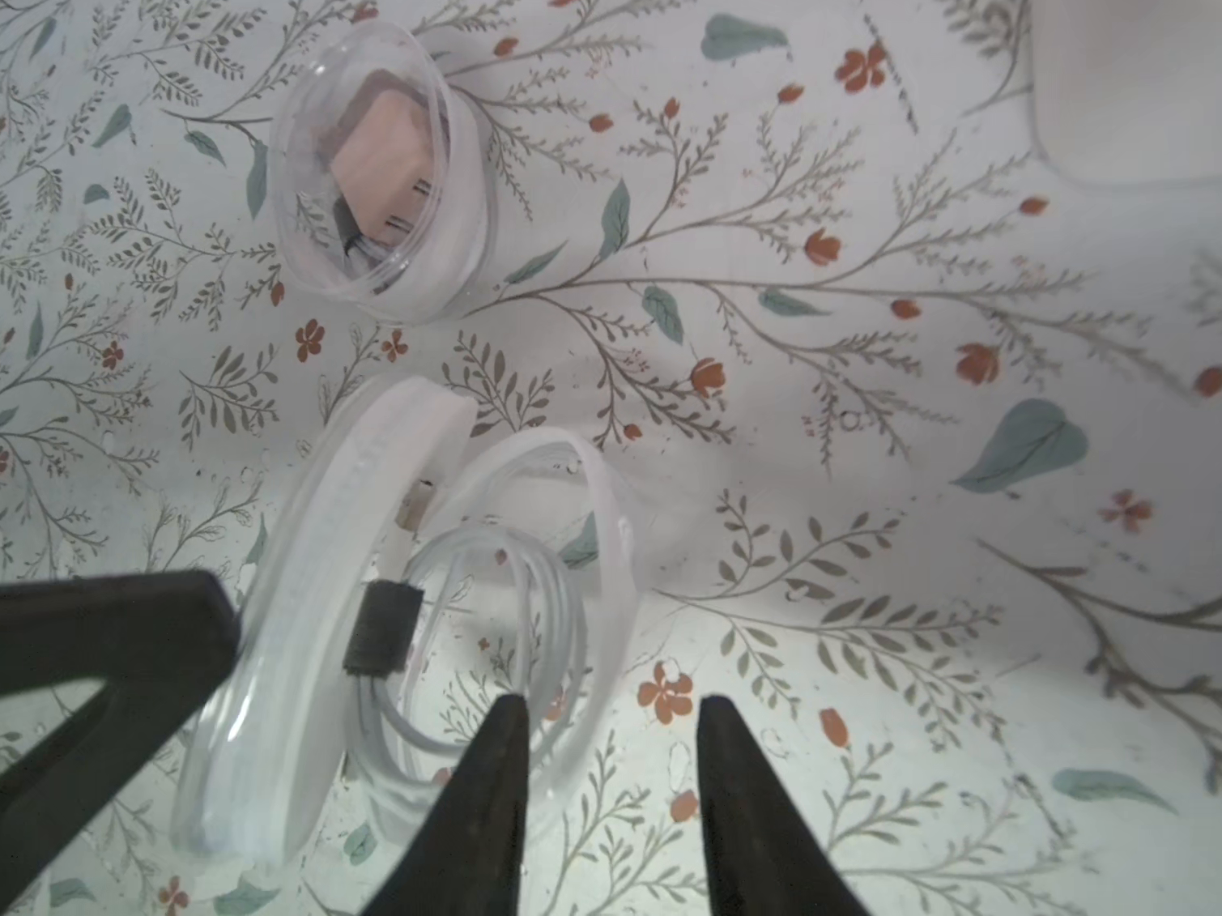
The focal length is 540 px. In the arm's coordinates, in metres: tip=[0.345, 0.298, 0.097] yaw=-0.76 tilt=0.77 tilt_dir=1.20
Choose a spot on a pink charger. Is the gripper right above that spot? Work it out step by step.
Pink charger: pixel (381, 161)
Spot straight below the gripper: (701, 658)
Error right in the image ≈ -0.108 m
Error up in the image ≈ 0.162 m
Image right, in the arm's axes = (cos(yaw), sin(yaw)) = (cos(-0.76), sin(-0.76)) = (0.725, -0.689)
Image up, in the arm's axes = (-sin(yaw), cos(yaw)) = (0.689, 0.725)
Move = error right * image right + error up * image up = -0.108 * (0.725, -0.689) + 0.162 * (0.689, 0.725) = (0.033, 0.192) m
Goal = tip + move = (0.345, 0.298) + (0.033, 0.192) = (0.378, 0.490) m
Length of the move = sqrt(0.033^2 + 0.192^2) = 0.195 m
Lined up (within 0.02 m)? 0.195 >= 0.02, so no
